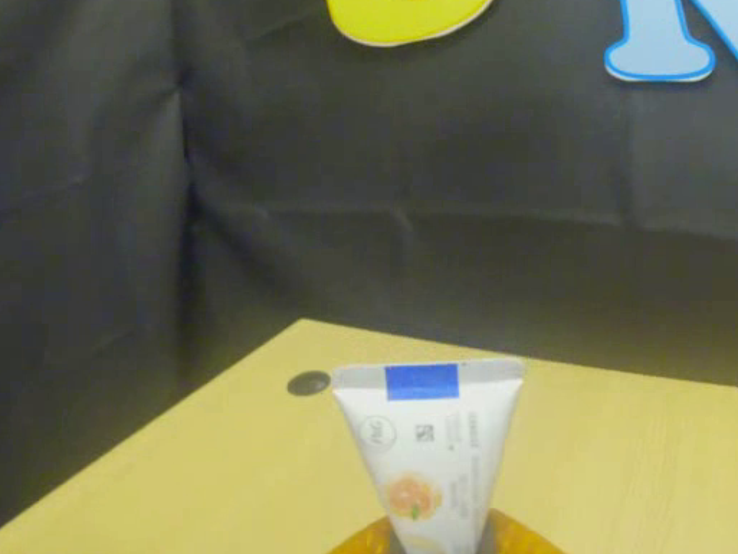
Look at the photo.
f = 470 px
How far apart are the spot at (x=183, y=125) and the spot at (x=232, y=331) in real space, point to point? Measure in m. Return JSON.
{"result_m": 0.520}
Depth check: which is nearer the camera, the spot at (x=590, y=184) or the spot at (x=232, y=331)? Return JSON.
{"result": "spot at (x=590, y=184)"}
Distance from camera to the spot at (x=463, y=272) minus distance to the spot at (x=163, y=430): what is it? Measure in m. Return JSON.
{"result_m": 0.122}
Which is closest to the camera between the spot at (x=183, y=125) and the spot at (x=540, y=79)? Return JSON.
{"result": "spot at (x=540, y=79)"}
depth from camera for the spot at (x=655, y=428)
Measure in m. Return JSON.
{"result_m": 0.365}
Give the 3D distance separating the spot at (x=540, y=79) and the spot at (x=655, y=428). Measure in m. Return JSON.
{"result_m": 0.453}
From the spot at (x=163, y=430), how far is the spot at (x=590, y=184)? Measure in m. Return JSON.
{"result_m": 0.600}
